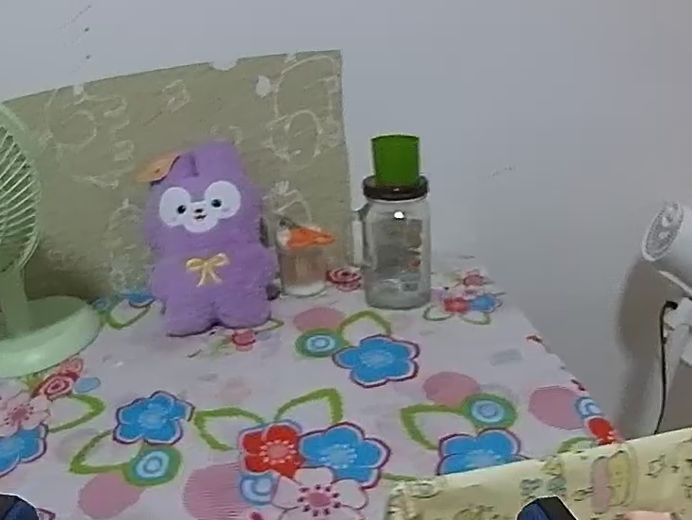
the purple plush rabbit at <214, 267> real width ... 12.6 centimeters
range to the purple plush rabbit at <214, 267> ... 62.1 centimeters
